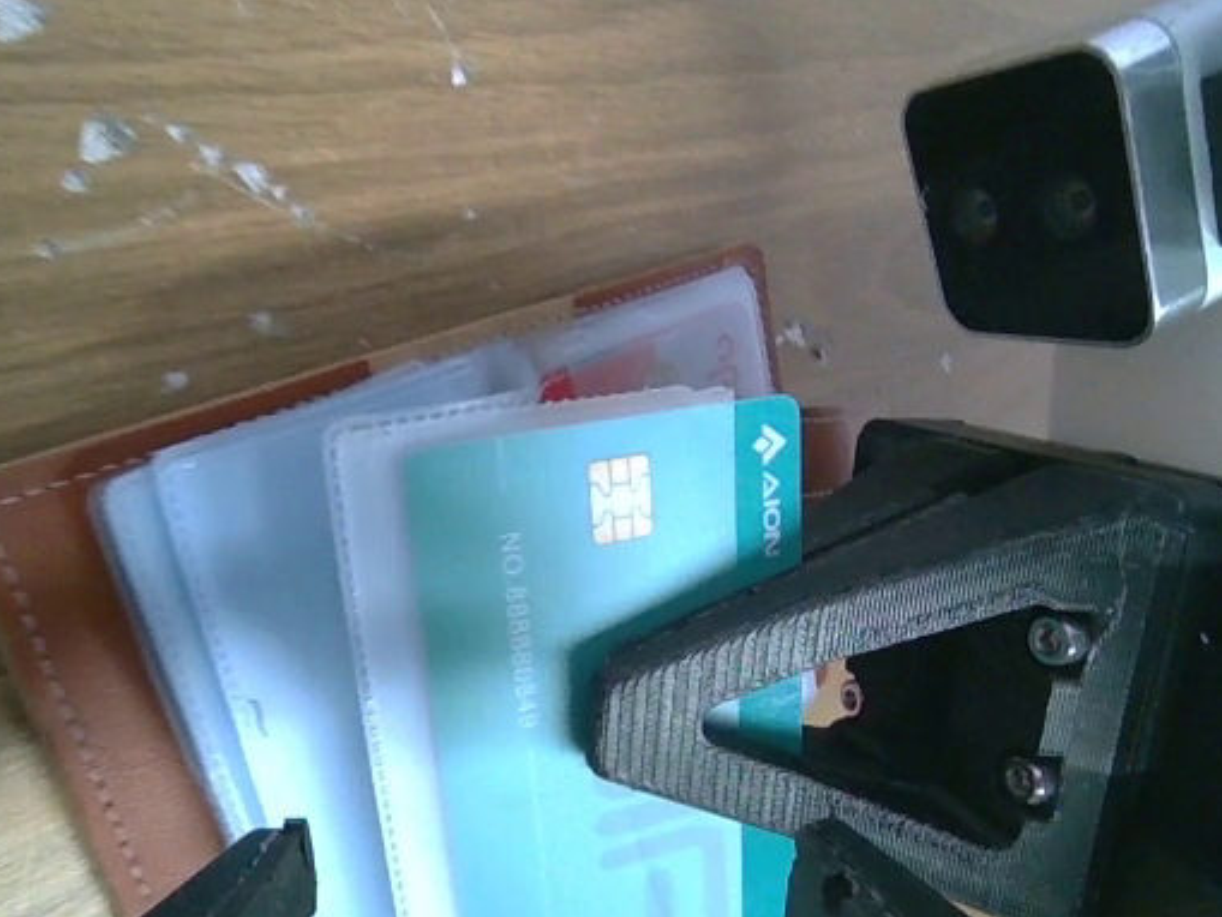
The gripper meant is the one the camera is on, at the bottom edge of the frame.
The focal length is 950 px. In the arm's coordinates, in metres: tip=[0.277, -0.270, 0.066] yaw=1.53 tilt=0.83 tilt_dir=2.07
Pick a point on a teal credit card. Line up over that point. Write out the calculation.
Teal credit card: at (562, 541)
Spot straight below the gripper: (377, 809)
Offset right in the picture ≈ 0.019 m
Offset up in the picture ≈ 0.033 m
Picture right, in the arm's axes = (cos(yaw), sin(yaw)) = (cos(1.53), sin(1.53)) = (0.041, 0.999)
Picture up, in the arm's axes = (-sin(yaw), cos(yaw)) = (-0.999, 0.041)
Move = offset right * picture right + offset up * picture up = 0.019 * (0.041, 0.999) + 0.033 * (-0.999, 0.041) = (-0.032, 0.020) m
Target = tip + move = (0.277, -0.270) + (-0.032, 0.020) = (0.245, -0.250) m
Length of the move = sqrt((-0.032)^2 + 0.020^2) = 0.038 m
Lined up to begin with (within 0.02 m)? 0.038 >= 0.02, so no
